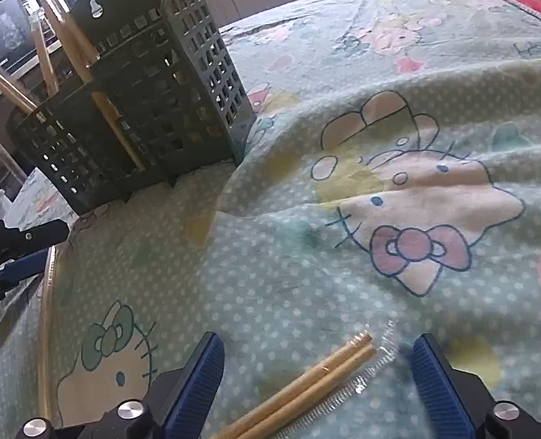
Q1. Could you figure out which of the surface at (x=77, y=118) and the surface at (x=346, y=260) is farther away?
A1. the surface at (x=77, y=118)

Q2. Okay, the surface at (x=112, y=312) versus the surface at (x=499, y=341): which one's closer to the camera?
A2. the surface at (x=499, y=341)

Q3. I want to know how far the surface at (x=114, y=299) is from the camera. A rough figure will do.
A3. ~19 cm

